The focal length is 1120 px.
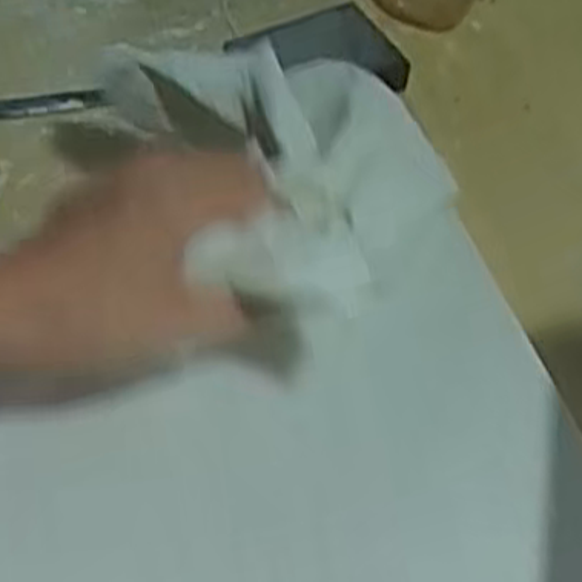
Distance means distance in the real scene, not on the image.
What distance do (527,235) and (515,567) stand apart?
0.307 m

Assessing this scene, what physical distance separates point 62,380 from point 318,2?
39.0 centimetres

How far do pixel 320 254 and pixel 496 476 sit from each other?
11.5 cm

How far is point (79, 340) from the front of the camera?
0.422 m

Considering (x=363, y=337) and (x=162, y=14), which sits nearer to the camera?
(x=363, y=337)

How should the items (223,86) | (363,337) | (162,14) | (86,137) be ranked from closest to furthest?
(363,337) → (223,86) → (86,137) → (162,14)

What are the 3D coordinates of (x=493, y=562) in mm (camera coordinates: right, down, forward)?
(78, 105, 442)

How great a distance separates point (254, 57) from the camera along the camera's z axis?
1.805 ft

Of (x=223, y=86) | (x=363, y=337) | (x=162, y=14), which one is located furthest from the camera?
(x=162, y=14)

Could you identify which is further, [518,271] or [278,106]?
[518,271]

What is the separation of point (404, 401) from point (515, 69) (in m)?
0.330

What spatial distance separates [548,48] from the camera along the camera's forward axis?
28.68 inches

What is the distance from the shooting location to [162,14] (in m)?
0.724

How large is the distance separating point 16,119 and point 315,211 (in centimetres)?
27.4

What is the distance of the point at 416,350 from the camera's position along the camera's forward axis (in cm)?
47.4

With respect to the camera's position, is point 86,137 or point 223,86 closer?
point 223,86

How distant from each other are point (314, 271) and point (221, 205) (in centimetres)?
4.8

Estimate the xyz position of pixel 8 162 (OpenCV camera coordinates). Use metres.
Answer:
(-0.169, -0.077, 0.658)

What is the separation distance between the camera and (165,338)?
17.69 inches

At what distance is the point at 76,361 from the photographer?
428 mm

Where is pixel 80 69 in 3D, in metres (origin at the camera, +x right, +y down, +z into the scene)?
(-0.128, -0.135, 0.668)

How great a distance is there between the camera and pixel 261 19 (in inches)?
29.21

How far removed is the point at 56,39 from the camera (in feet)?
2.326
